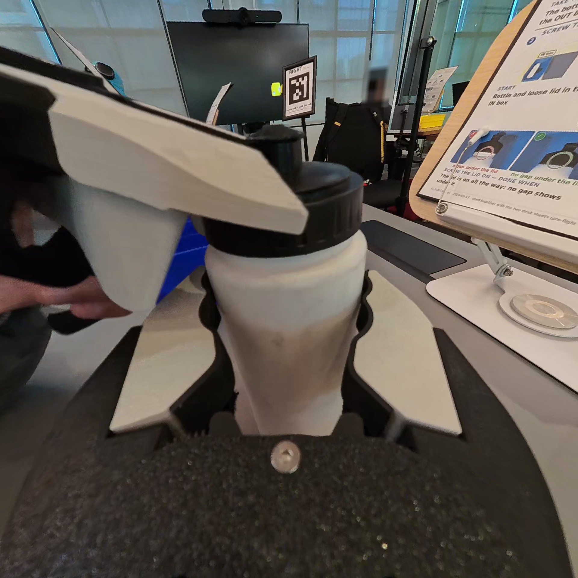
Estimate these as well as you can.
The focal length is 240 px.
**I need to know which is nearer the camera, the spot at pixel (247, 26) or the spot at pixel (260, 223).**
the spot at pixel (260, 223)

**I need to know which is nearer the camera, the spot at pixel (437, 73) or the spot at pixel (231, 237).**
the spot at pixel (231, 237)

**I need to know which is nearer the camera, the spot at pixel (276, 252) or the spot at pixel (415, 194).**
the spot at pixel (276, 252)

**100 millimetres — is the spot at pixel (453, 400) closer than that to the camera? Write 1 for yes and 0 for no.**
1

